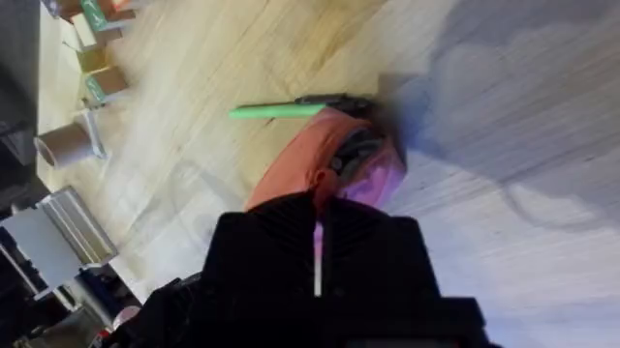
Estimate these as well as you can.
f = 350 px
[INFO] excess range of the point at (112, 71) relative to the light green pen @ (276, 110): 123 mm.
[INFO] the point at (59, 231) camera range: 813 mm.
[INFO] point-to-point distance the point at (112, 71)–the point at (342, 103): 313 mm.
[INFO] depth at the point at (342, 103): 256 mm.
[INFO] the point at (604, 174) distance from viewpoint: 194 mm.
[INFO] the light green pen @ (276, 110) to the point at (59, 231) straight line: 781 mm.
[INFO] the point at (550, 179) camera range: 210 mm.
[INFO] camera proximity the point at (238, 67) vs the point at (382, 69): The point at (382, 69).
